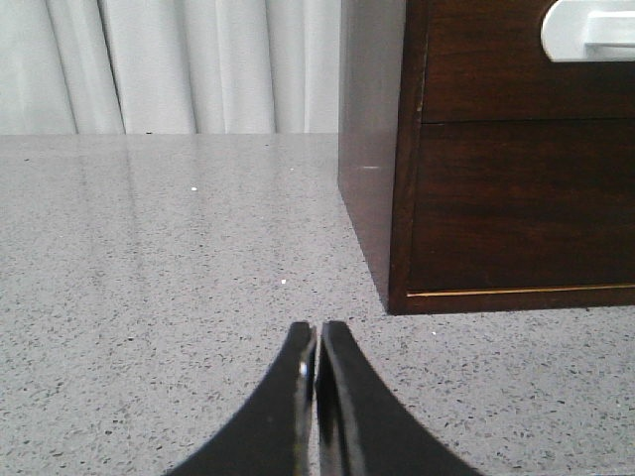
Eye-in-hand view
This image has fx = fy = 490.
The drawer at (490, 71) closer than 9 centimeters to the fingertips?
Answer: No
